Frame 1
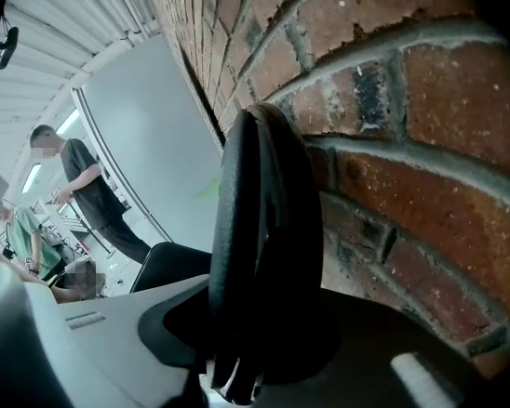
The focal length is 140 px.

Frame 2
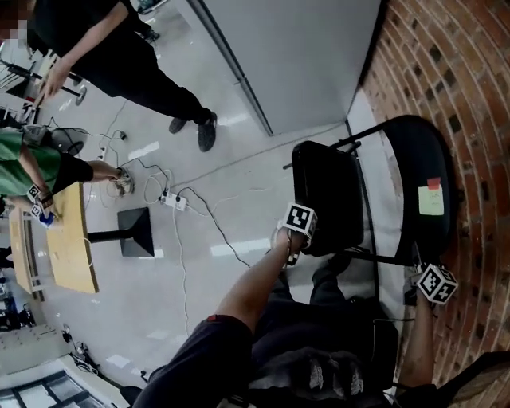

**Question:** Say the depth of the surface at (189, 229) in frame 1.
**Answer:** It's about 753 millimetres away.

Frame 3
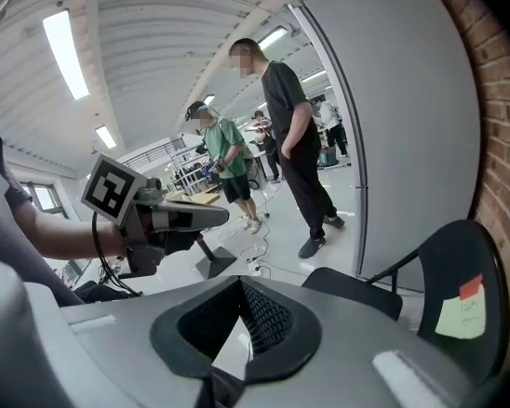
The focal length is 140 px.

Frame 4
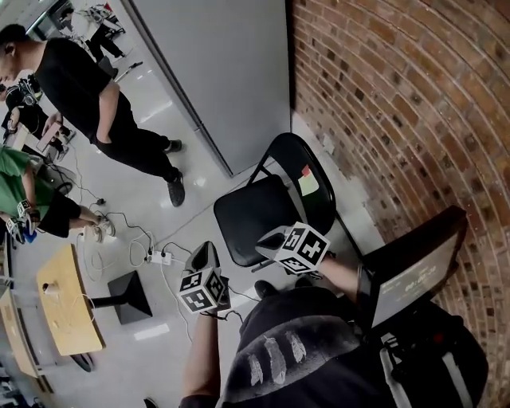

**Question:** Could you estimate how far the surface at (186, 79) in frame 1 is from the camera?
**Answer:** The depth is 468 millimetres.

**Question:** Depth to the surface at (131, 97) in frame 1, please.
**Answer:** About 399 millimetres from the camera.

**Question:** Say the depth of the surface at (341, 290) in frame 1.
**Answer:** Around 209 millimetres.

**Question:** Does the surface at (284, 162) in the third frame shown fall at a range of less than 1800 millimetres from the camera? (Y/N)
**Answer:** Y

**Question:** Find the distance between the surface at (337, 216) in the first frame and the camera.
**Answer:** Roughly 151 millimetres.

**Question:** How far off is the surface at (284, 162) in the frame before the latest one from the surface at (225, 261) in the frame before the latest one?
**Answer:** 1163 millimetres

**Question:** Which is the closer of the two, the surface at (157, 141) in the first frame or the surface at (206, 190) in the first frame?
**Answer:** Going with the surface at (157, 141) in the first frame.

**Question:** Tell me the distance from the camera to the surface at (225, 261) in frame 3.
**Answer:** It's roughly 1435 millimetres from the lens.

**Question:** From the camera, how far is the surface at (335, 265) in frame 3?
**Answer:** Its depth is about 959 millimetres.

